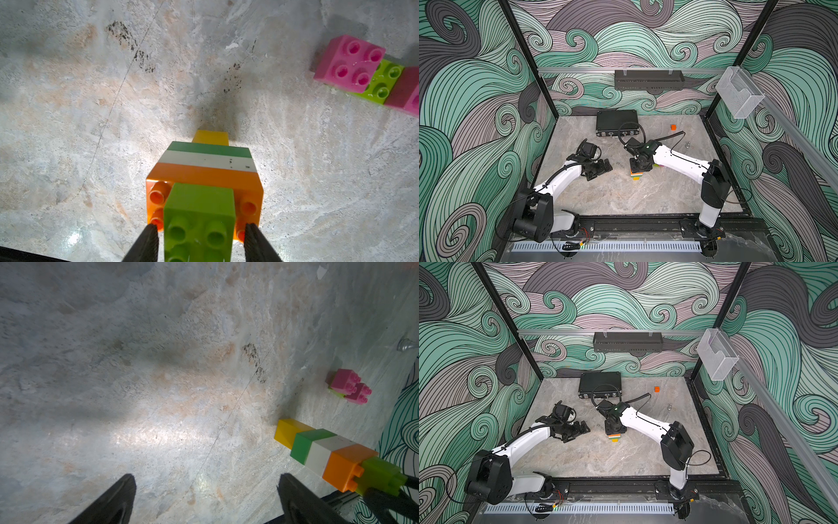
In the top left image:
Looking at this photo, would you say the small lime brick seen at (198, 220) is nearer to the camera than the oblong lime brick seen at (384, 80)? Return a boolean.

true

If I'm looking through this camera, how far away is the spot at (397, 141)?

18.8 cm

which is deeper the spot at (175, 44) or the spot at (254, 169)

the spot at (175, 44)

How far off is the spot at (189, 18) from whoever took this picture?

16.5 cm

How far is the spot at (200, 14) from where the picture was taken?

16.4 cm

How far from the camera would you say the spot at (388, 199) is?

20.4 cm

